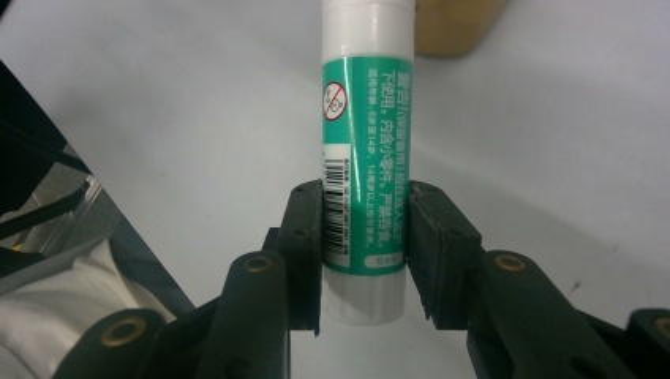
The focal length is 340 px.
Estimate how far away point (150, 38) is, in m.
0.258
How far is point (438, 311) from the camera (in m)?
0.069
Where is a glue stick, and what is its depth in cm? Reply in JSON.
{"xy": [368, 26], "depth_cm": 7.5}
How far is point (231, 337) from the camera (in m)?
0.047
